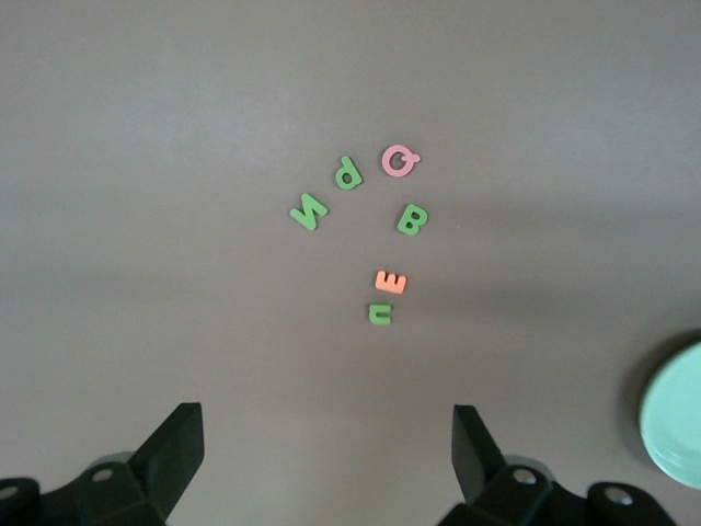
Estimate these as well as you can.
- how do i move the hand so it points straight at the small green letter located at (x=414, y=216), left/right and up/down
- right: 7.5 centimeters, then up: 9.1 centimeters
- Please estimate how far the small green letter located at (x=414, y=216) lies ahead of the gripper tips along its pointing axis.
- 30.6 centimeters
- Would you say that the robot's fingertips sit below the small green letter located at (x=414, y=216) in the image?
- yes
